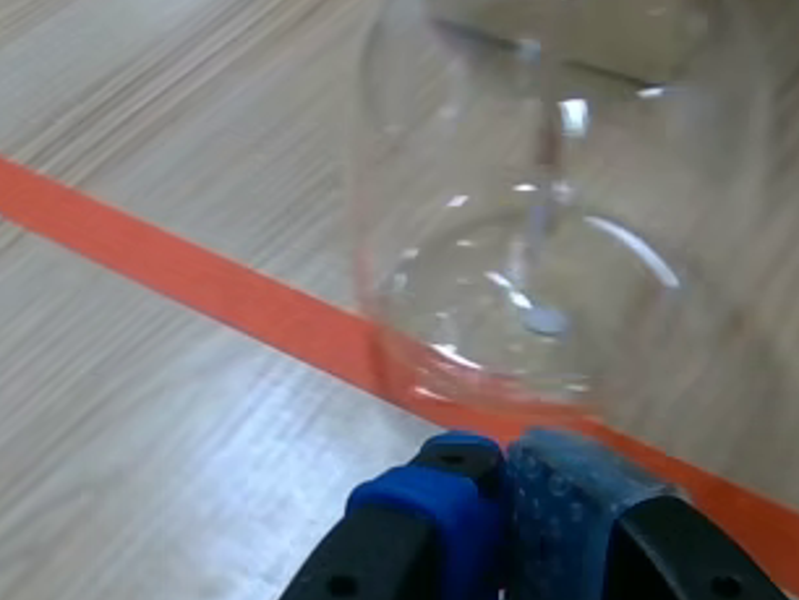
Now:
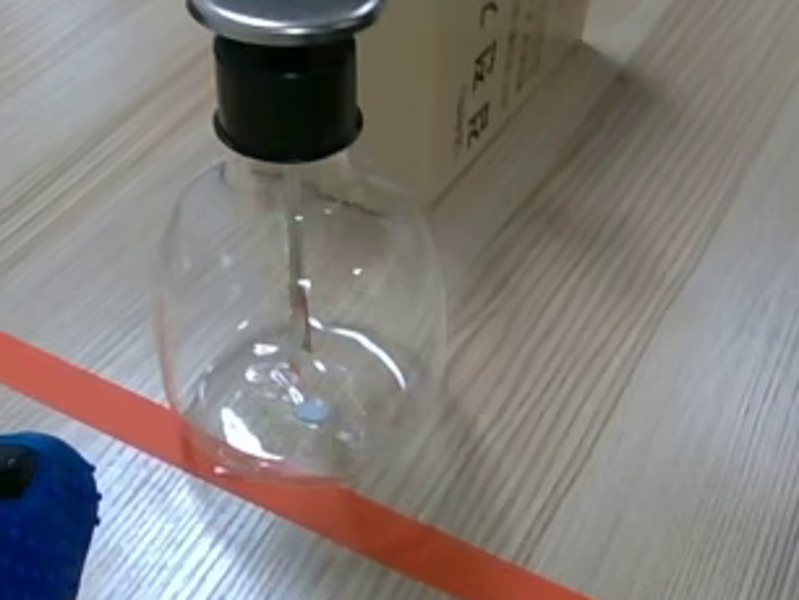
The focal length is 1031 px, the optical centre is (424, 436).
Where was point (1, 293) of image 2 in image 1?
[132, 173]
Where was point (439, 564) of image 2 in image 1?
[744, 536]
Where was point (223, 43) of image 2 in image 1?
out of view
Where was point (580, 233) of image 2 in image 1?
out of view
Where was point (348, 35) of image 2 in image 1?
out of view
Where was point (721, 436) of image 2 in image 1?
out of view
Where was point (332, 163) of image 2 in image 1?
out of view
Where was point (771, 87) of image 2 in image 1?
out of view
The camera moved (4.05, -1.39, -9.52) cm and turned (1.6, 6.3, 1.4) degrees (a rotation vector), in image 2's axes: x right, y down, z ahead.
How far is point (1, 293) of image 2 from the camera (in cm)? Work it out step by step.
Same point in image 1: (132, 173)
Lens distortion: small
Without the rotation = (132, 173) rotated by (-1.6, -6.3, -1.4) degrees = (1, 203)
Parallax in y = 203 - 293 = -90 px
Pixels from centre = 203 - 436 = -233 px
Depth = (focal length · move down - pixels from centre · move ahead) / parallax = (1031 · (-1.39) - (-233) · (-9.52)) / (-90) = (-1433.09 - 2218.16) / (-90) = -3651.25 / (-90) = 40.6 cm
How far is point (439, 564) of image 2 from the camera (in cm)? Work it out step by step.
Same point in image 1: (744, 536)
Lens distortion: small
Without the rotation = (744, 536) rotated by (-1.6, -6.3, -1.4) degrees = (627, 556)
Parallax in x = 627 - 439 = 188 px
Pixels from centre = 627 - 424 = 203 px
Depth = (focal length · move right - pixels from centre · move ahead) / parallax = (1031 · 4.05 - 203 · (-9.52)) / 188 = (4175.55 - (-1932.56)) / 188 = 6108.11 / 188 = 32.5 cm
